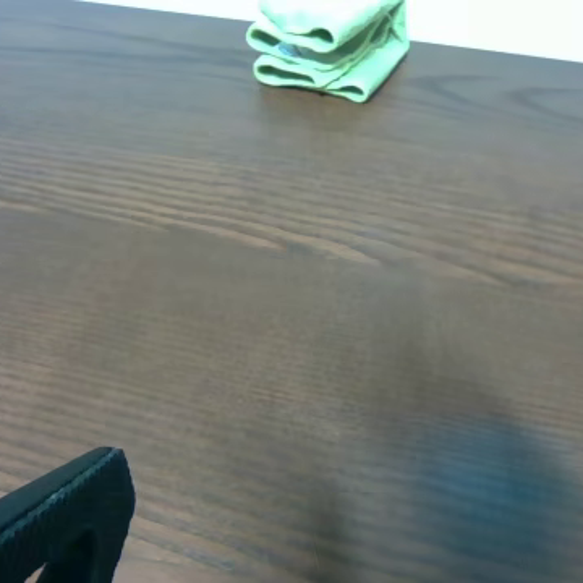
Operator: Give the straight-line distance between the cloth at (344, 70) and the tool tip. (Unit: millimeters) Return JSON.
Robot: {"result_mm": 425}
